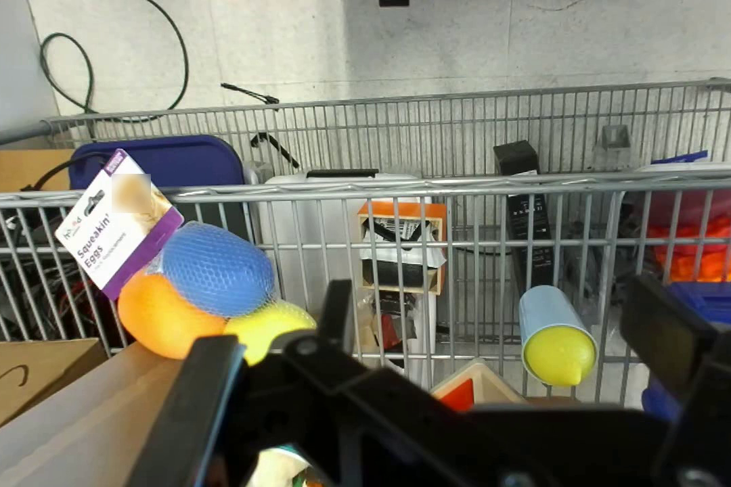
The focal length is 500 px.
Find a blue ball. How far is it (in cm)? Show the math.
Pixel: (216, 268)
Opposite edges: (168, 240), (264, 301)
Size in pixels = sqrt((264 - 168)**2 + (301 - 240)**2) = 114 px
Physical size ~ 8.1 cm
Depth = focal length * physical size / size in pixels = 500 * 8.1 / 114 = 35.5 cm
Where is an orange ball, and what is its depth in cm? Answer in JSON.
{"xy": [165, 322], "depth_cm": 37.1}
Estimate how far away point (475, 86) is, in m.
1.018
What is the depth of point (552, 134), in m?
1.008
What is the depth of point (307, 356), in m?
0.111
